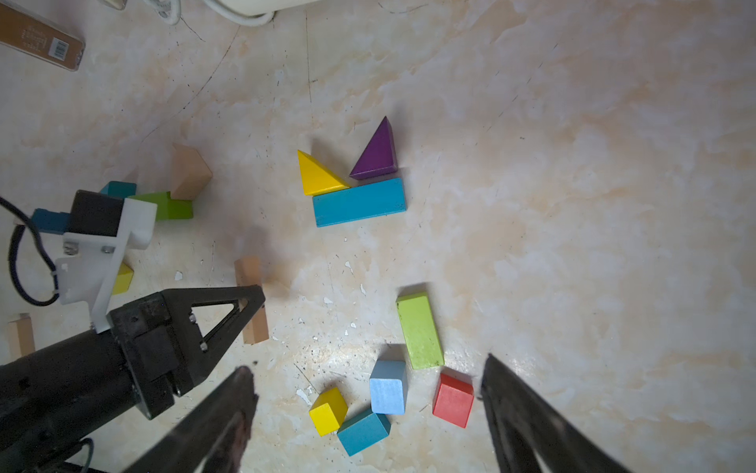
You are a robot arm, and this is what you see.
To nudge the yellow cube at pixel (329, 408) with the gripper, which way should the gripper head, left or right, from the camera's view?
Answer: Left.
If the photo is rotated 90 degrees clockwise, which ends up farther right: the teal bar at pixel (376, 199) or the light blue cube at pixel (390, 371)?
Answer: The teal bar.
